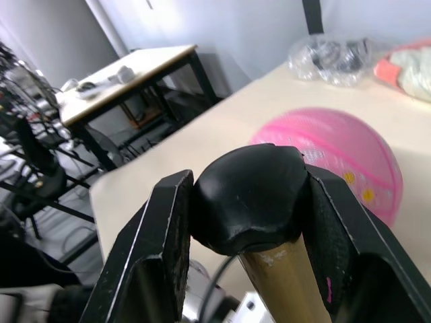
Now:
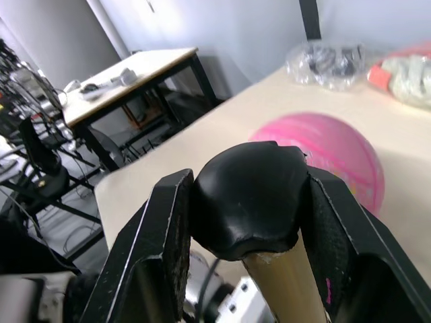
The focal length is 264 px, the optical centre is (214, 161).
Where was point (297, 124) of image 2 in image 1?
[306, 119]
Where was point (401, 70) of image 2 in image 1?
[411, 64]
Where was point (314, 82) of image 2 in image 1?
[318, 77]
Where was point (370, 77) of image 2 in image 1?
[377, 71]
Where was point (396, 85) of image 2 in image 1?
[407, 79]
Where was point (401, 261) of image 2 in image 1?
on the gripper
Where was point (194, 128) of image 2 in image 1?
[194, 126]
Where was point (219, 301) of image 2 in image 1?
[221, 317]
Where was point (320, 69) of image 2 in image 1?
[324, 64]
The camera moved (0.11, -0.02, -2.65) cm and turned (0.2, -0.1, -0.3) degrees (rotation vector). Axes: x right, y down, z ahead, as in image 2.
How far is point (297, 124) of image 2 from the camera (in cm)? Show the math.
Match in image 1: (306, 119)
Lens distortion: small
With the camera's turn undone = (306, 119) rotated by (-0.2, 0.1, 0.3) degrees = (307, 120)
Shift in x = 307 - 297 = 10 px
Pixels from centre = 307 - 214 = 93 px
Depth = (focal length × move right - pixels from centre × move ahead) / shift = (264 × 0.11 - 93 × (-2.65)) / 10 = (29.04 - (-246.45)) / 10 = 275.49 / 10 = 27.5 cm
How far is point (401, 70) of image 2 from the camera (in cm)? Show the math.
Match in image 1: (411, 64)
Lens distortion: too large to triangulate
Depth ≈ 48.0 cm
